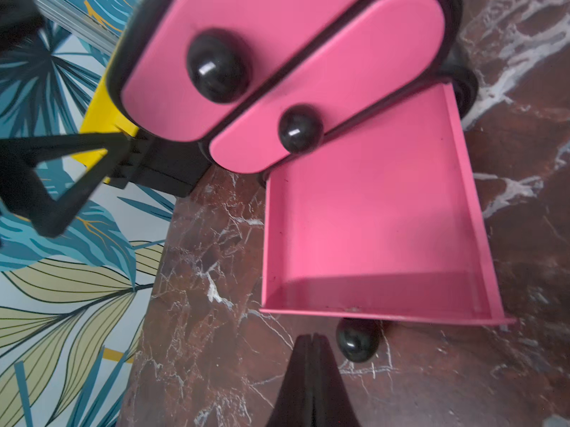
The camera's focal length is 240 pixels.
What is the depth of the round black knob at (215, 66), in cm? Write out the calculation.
True size ≈ 2.7 cm
Opposite edges: (188, 72), (246, 60)
Size in the image = √((246 - 188)² + (72 - 60)²) = 59 px
Distance = focal length × true size / size in the image = 240 × 2.7 / 59 = 11.0 cm
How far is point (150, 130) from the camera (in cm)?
16.9
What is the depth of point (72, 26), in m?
0.476
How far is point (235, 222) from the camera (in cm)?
35.2
